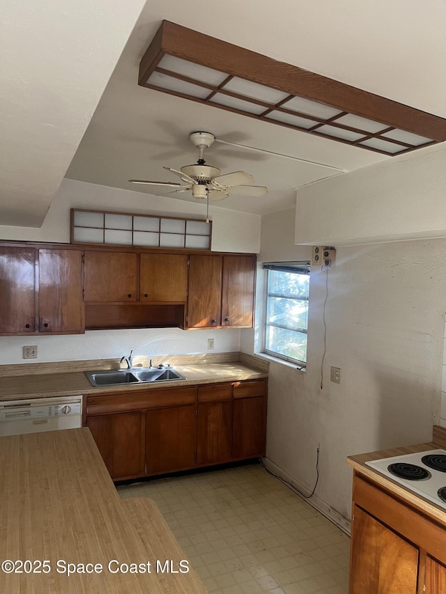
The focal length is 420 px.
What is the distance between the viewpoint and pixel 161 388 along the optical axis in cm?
379

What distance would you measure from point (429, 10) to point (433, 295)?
1671mm

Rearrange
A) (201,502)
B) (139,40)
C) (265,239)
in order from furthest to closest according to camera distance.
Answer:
(265,239)
(201,502)
(139,40)

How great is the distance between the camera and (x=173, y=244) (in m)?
4.05

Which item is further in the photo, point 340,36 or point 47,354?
point 47,354

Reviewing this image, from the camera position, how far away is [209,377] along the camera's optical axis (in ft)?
13.2

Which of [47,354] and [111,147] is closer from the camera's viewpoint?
[111,147]

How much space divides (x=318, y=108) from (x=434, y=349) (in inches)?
62.3

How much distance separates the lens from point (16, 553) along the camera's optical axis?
1.40 meters

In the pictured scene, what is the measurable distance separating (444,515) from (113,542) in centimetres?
128

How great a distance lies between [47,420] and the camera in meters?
3.37

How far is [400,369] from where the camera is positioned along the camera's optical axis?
2.74 meters

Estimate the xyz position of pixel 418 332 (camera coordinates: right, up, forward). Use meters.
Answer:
(1.21, -0.22, 2.62)

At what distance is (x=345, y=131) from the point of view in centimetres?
200

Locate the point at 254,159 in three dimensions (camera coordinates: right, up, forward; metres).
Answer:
(0.20, 0.89, 2.73)

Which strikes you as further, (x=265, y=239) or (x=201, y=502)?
(x=265, y=239)

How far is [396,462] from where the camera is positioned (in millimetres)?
2174

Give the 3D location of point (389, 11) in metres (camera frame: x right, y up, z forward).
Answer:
(0.49, 0.84, 1.25)

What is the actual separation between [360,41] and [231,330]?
141 inches

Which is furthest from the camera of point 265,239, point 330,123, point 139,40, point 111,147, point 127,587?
point 265,239

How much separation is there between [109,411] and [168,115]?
2.48 meters

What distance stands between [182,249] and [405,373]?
2.25m

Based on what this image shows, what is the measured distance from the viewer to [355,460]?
2.21 metres
